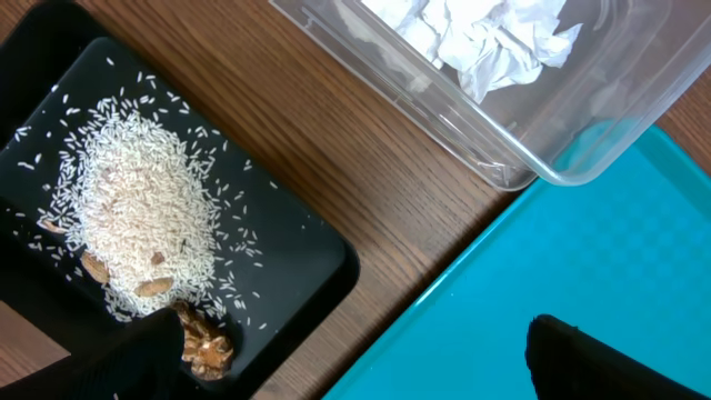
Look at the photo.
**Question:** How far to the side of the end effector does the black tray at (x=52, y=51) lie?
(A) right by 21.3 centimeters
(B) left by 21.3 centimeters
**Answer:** (B)

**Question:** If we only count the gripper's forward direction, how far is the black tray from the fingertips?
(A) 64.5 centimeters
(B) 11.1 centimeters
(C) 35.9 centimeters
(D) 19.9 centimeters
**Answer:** (D)

